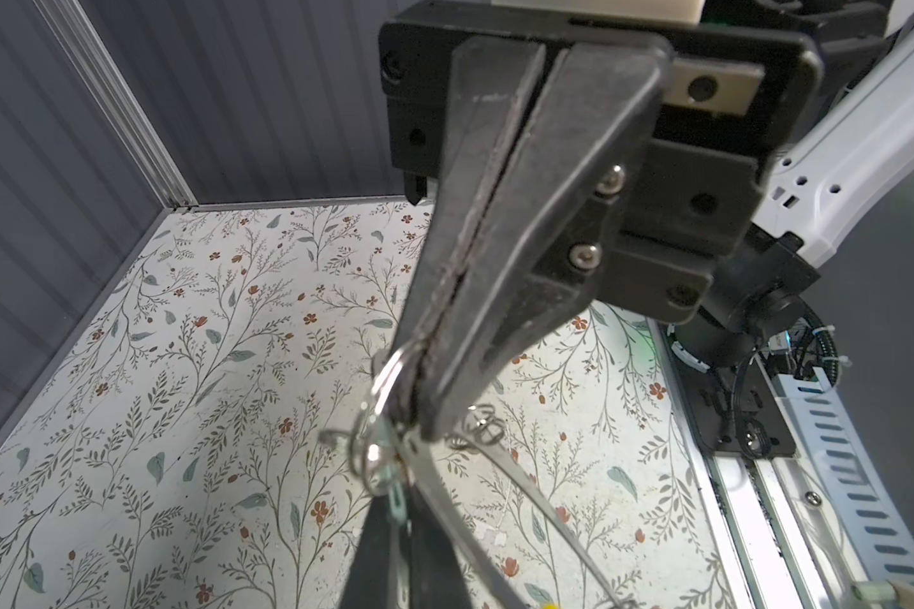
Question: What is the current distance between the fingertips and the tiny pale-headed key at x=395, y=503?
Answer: 1.4 centimeters

